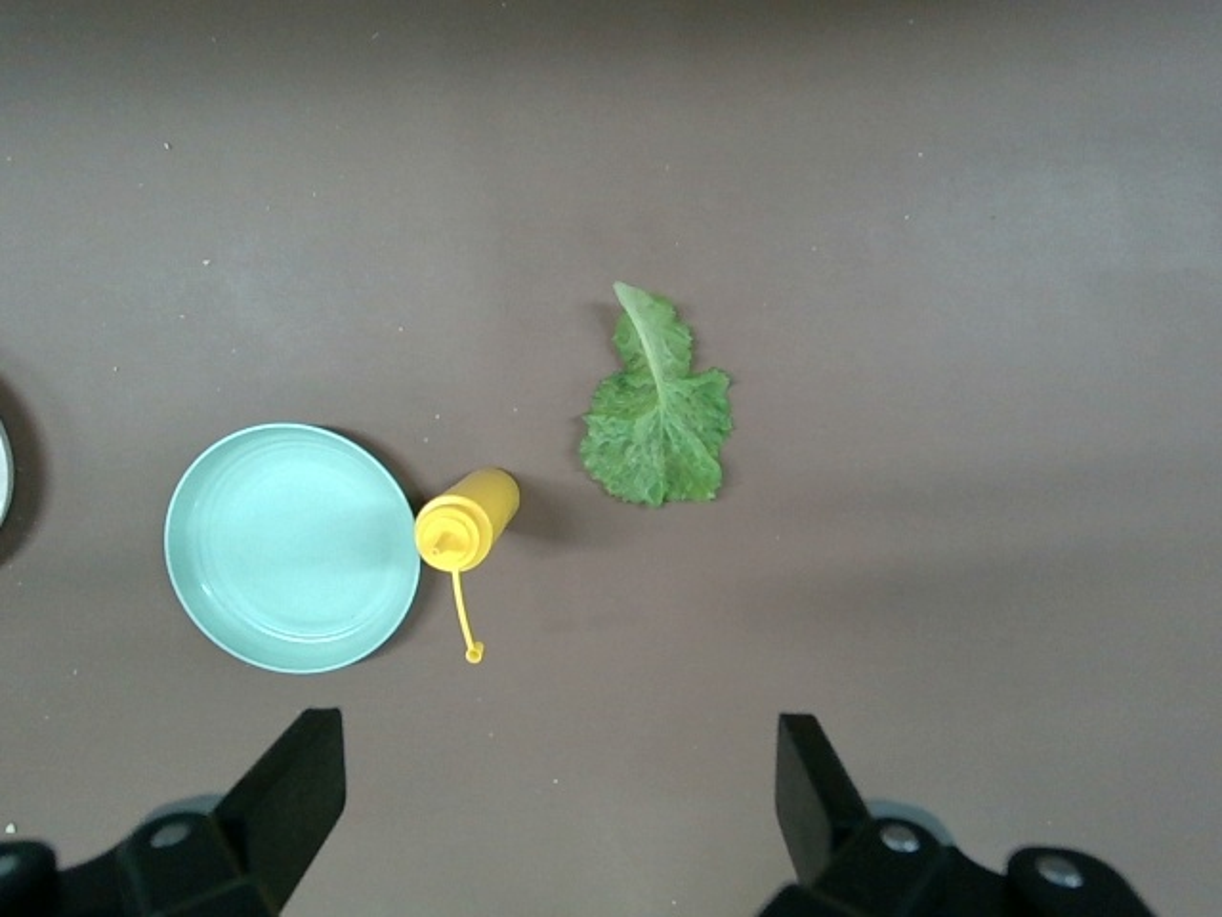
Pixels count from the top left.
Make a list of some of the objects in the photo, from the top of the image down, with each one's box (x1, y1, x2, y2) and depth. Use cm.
1. green lettuce leaf: [579, 283, 733, 506], 56.0 cm
2. turquoise plate: [164, 424, 420, 672], 58.5 cm
3. yellow squeeze bottle: [414, 468, 519, 665], 42.9 cm

